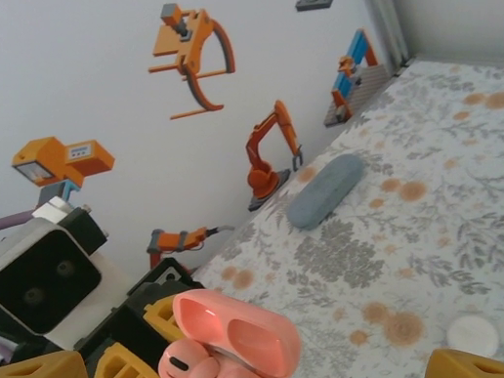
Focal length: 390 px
### To move the small white round disc seen at column 471, row 333 away from the middle of the image, do I slide it left or right?
right

### Which way, right or left, would I slide the gripper in a photo edit to move it toward the small white round disc seen at column 471, row 333?
right

